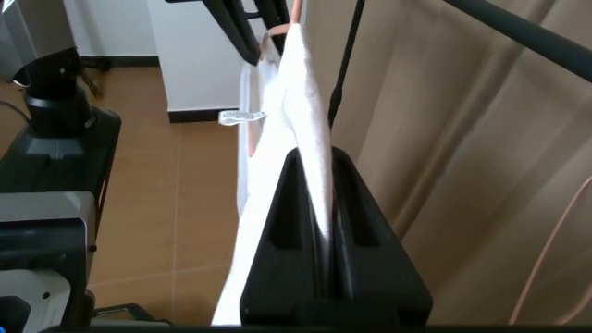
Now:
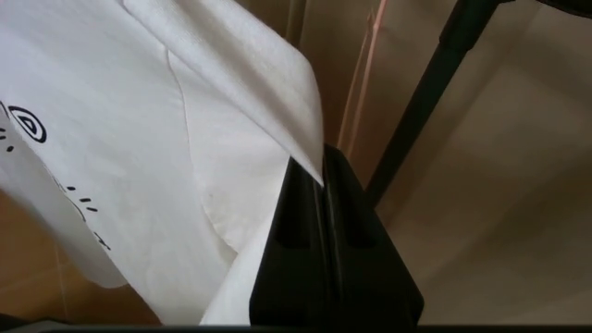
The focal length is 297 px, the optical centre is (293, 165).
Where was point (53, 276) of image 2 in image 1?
[169, 278]
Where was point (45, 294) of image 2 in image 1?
[161, 293]
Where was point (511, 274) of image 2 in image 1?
out of view
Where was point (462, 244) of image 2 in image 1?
out of view
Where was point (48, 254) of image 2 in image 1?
[169, 257]
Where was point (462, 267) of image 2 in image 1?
out of view
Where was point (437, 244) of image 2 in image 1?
out of view
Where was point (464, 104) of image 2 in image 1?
out of view
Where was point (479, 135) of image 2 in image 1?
out of view
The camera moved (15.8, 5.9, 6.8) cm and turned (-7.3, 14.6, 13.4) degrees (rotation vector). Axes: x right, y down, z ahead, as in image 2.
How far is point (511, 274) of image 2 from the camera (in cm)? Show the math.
Match in image 1: out of view, so can't triangulate
Estimated depth ≈ 48.6 cm
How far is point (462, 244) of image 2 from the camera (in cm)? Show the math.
Match in image 1: out of view, so can't triangulate
Estimated depth ≈ 54.7 cm
